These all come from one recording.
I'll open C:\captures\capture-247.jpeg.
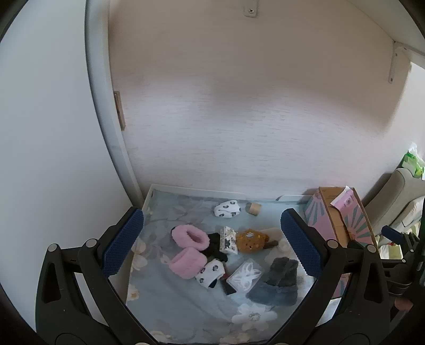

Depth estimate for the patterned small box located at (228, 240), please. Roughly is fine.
35 centimetres

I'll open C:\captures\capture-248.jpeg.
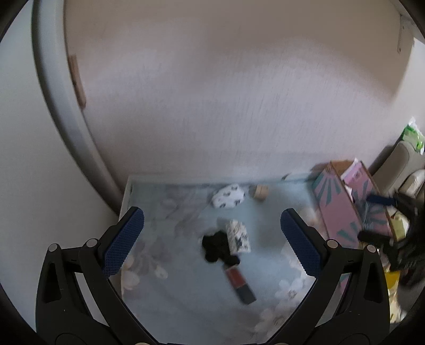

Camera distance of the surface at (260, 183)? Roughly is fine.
40 centimetres

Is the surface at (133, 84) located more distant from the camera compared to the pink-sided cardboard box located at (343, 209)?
no

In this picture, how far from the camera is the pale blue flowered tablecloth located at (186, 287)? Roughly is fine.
24 centimetres

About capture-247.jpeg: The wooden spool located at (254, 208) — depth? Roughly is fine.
43 centimetres

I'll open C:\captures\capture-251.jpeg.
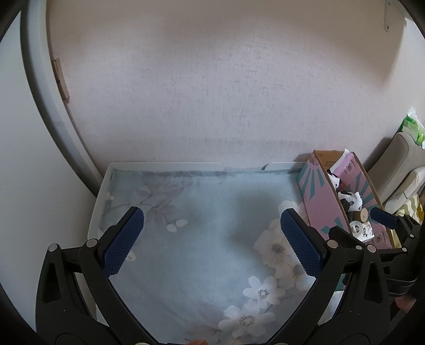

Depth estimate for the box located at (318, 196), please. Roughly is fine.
29 centimetres

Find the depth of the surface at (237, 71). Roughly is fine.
21 centimetres

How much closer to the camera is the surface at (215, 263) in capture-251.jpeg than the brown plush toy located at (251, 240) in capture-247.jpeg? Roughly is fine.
8 centimetres

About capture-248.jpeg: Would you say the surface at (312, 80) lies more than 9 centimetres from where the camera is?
yes

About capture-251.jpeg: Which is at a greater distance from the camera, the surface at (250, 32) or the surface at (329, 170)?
the surface at (329, 170)

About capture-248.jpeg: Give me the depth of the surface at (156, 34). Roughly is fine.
15 centimetres

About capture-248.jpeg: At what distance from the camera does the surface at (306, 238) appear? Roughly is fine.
7 centimetres

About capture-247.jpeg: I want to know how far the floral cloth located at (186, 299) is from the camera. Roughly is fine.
27 centimetres

